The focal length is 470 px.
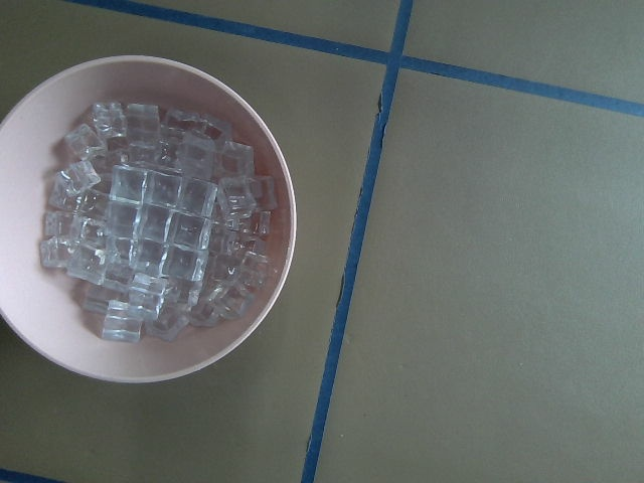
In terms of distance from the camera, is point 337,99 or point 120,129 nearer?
point 120,129

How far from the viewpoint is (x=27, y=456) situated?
384 mm

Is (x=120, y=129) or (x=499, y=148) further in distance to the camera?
(x=499, y=148)

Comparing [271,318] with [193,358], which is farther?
[271,318]

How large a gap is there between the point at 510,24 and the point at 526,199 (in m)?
0.142

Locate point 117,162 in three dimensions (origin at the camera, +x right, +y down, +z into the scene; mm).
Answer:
(-149, -56, 336)

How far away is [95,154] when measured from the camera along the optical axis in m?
0.334

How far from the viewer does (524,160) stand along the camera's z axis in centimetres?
37.8

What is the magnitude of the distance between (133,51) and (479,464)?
442 mm

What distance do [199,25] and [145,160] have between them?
5.04 inches

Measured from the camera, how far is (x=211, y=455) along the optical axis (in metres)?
0.383

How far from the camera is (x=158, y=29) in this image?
1.242ft

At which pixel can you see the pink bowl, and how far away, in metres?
(272, 302), 0.293 metres

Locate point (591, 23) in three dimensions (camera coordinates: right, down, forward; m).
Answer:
(0.217, -0.176, 0.376)

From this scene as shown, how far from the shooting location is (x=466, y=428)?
1.253 ft

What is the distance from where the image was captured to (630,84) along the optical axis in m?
0.376

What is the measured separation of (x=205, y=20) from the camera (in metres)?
0.378

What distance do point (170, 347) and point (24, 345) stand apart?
148mm
